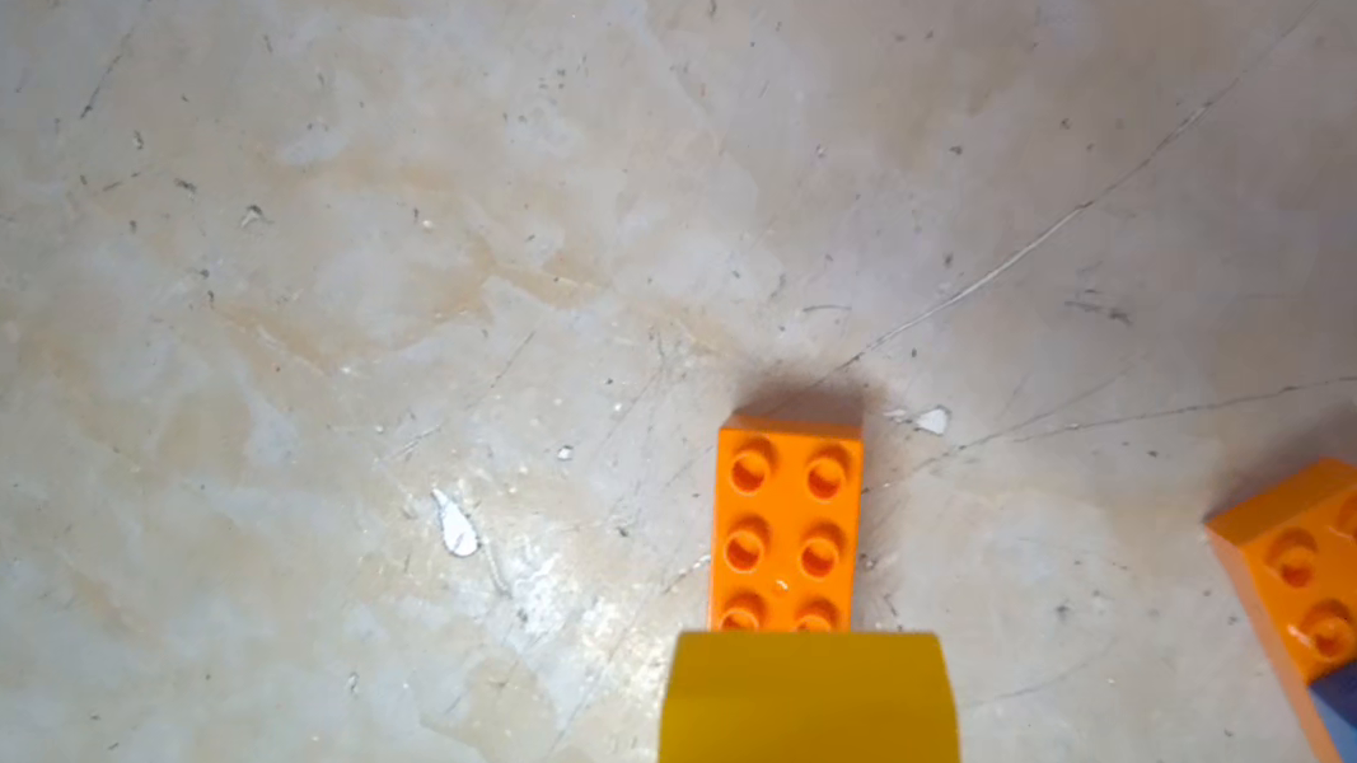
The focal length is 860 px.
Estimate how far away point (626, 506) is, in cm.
20.6
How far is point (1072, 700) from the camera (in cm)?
20.6
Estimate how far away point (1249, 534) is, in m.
0.183
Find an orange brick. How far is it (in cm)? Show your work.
Position in the image: (785, 469)
Edge pixels: (715, 523), (857, 530)
Size in the image = sqrt((857 - 715)**2 + (530 - 523)**2) = 142 px
True size ~ 3.1 cm
Depth = focal length * true size / size in the image = 860 * 3.1 / 142 = 18.8 cm
